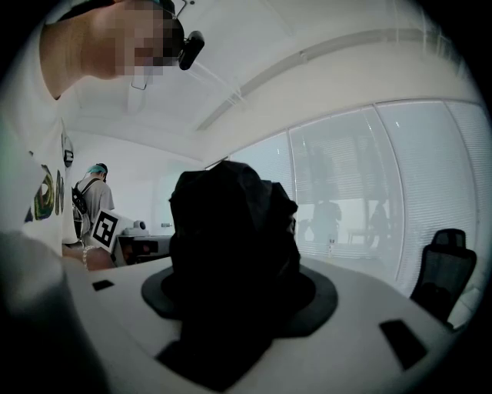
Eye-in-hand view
Tell me the distance from the viewpoint to pixel (x=270, y=175).
A) 2.558 meters B) 1.547 meters
B)
Depth-wise, which is further back, pixel (x=155, y=207) or pixel (x=334, y=249)?
A) pixel (x=155, y=207) B) pixel (x=334, y=249)
A)
What's the distance to pixel (x=336, y=169) from the camera position?
A) 2.283 meters B) 1.011 meters C) 1.520 meters D) 3.429 meters
B)
I need to know which of pixel (x=337, y=242) and pixel (x=148, y=177) is farther from the camera.
A) pixel (x=148, y=177) B) pixel (x=337, y=242)
A)
Please determine how far apart pixel (x=337, y=242) and pixel (x=155, y=207) are.
A) 1.435 meters B) 2.893 meters C) 0.712 meters
B)
What's the spatial distance between pixel (x=148, y=177) and pixel (x=270, y=175)?
A) 2.315 meters B) 1.357 meters
A)
How far away from the viewer does pixel (x=331, y=252) sit?
A) 0.949 meters B) 0.451 meters
A)
Measure the straight-line distance from pixel (x=331, y=252) to pixel (x=334, y=249).
A) 0.045 meters B) 0.093 meters
A)
